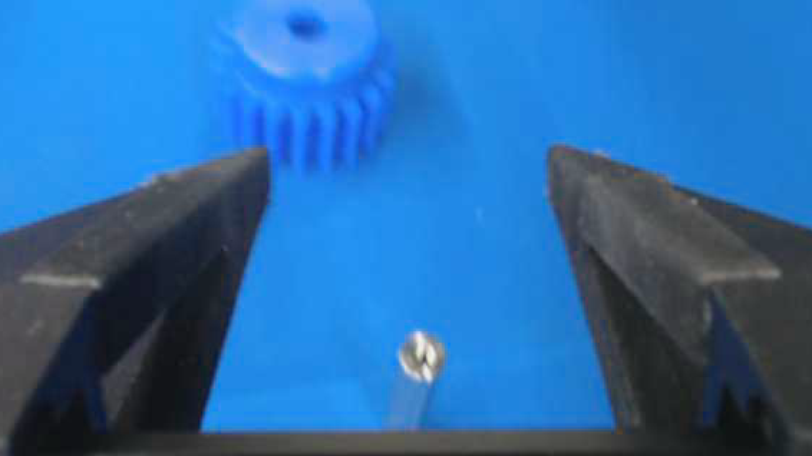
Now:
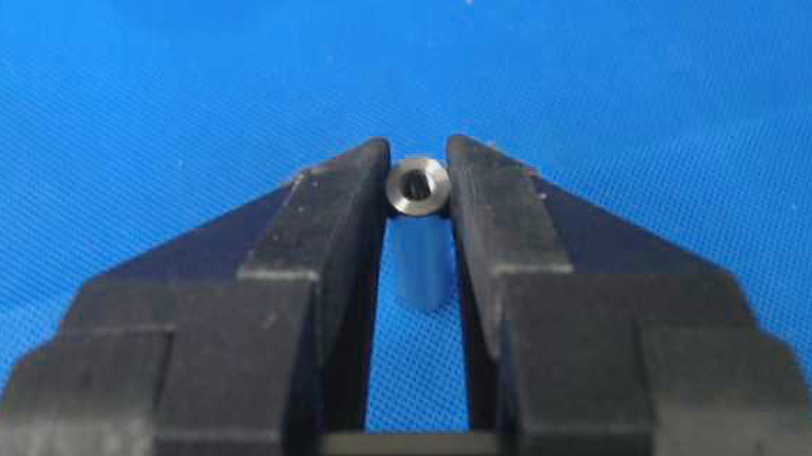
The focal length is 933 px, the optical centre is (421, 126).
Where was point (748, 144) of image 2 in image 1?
hidden
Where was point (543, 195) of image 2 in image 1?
on the gripper
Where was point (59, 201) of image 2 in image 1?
hidden
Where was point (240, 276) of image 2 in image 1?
on the gripper
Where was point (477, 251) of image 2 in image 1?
on the gripper
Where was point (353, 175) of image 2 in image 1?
on the gripper
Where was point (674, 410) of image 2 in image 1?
on the gripper
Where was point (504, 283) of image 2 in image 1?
on the gripper
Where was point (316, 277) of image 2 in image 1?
on the gripper
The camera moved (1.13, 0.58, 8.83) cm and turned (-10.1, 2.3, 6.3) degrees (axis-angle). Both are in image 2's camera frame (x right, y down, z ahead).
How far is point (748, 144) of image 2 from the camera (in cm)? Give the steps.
Same point in image 1: hidden, so can't triangulate
Depth by eye ≈ 23.3 cm
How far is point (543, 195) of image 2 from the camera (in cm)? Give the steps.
Same point in image 1: it moves with the camera, so can't triangulate
Depth by eye ≈ 12.1 cm
